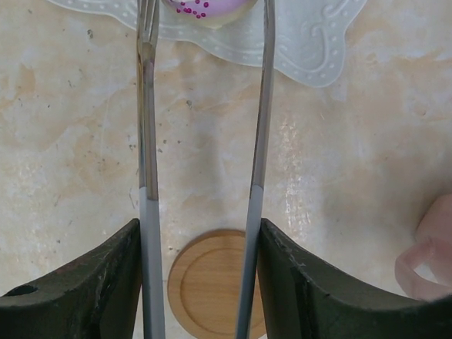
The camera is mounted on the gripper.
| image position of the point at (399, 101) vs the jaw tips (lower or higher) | higher |
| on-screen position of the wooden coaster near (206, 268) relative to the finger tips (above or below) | below |
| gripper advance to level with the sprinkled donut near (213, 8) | 0.106m |
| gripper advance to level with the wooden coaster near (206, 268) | 0.028m |
